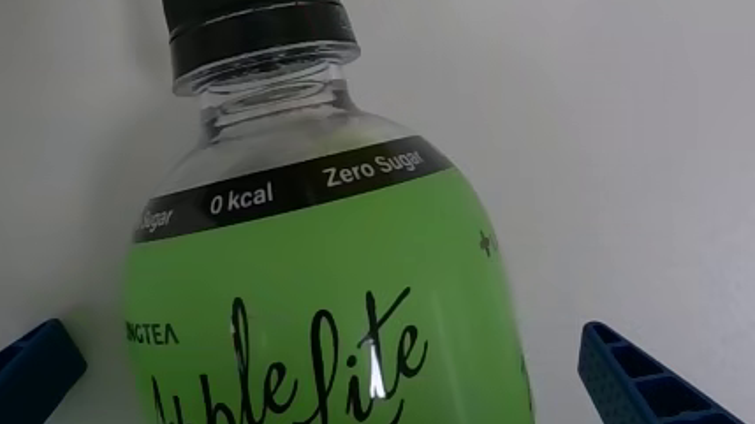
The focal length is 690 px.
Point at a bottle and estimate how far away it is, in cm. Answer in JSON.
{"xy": [333, 386], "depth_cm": 8.8}
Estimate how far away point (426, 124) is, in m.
0.160
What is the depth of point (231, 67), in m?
0.108
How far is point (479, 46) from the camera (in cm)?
16.5
